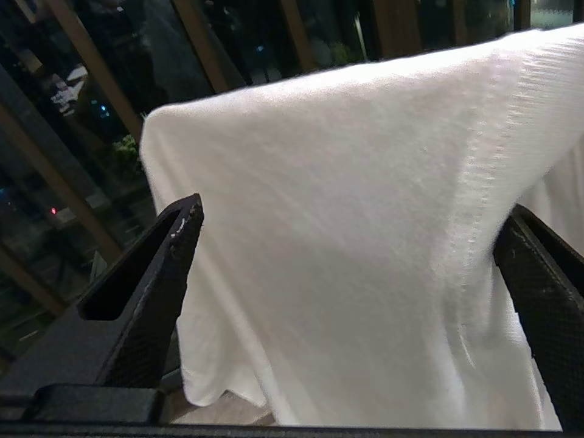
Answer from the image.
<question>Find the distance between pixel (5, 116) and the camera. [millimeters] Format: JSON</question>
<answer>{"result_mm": 547}</answer>
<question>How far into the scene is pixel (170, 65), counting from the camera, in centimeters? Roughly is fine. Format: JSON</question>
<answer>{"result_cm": 57}</answer>
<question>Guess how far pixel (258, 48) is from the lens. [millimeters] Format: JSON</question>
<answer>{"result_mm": 595}</answer>
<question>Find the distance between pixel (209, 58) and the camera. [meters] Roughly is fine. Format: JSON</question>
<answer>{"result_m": 0.58}</answer>
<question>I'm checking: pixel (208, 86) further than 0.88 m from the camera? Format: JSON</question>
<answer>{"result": false}</answer>
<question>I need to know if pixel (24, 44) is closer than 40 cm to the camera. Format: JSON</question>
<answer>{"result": false}</answer>
